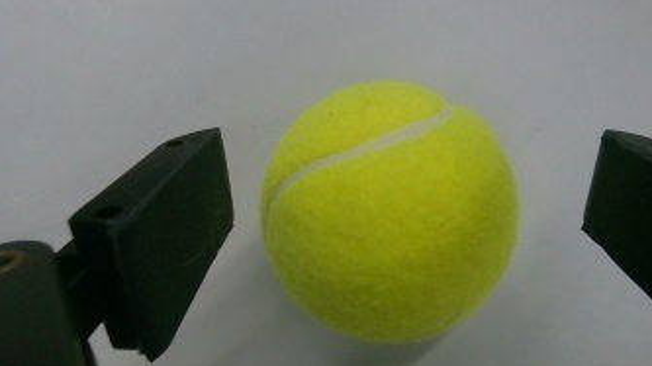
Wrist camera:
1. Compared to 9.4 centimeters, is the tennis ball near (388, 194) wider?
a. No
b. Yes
a
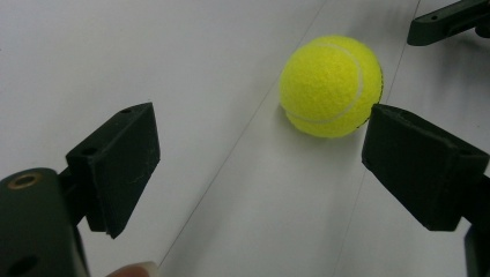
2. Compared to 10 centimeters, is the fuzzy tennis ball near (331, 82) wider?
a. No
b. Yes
a
